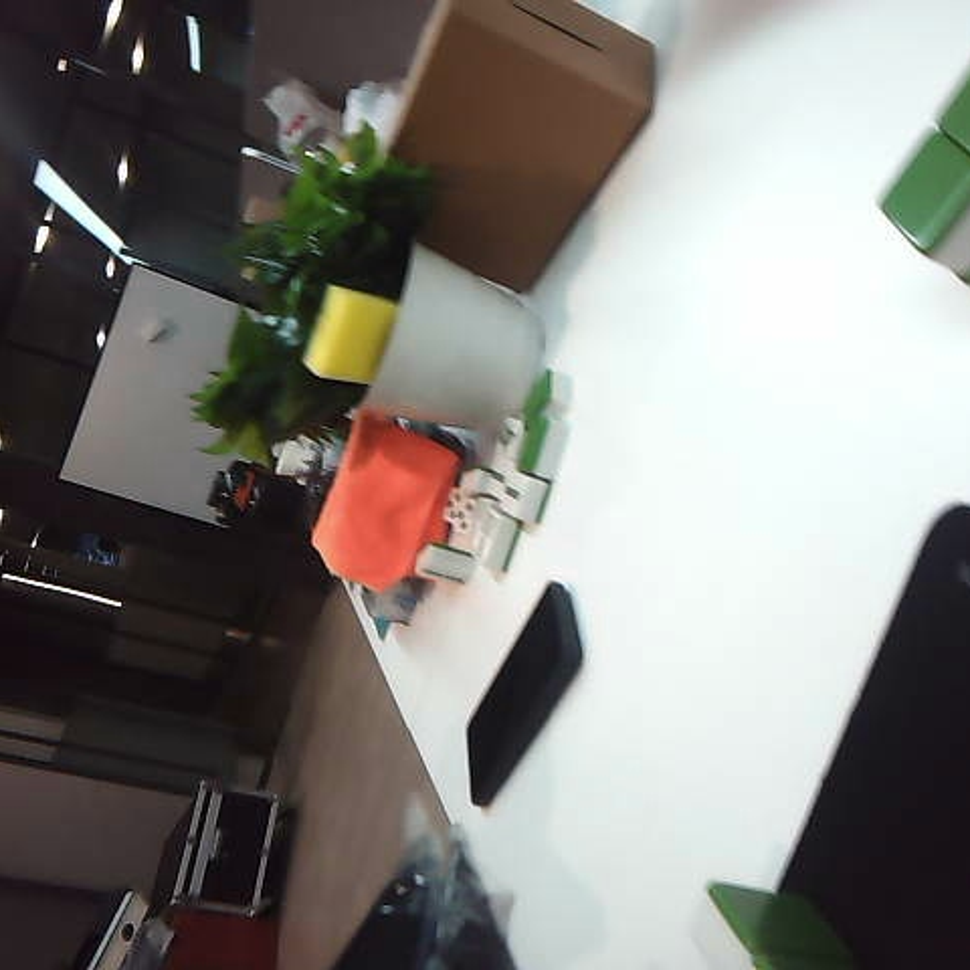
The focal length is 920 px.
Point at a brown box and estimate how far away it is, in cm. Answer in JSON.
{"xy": [528, 91], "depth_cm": 71.8}
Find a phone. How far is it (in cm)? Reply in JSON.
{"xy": [542, 661], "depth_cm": 58.8}
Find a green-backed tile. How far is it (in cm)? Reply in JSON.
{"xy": [938, 186], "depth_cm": 31.9}
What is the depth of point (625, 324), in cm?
66.2
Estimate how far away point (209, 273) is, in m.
4.328
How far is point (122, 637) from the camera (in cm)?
458.6
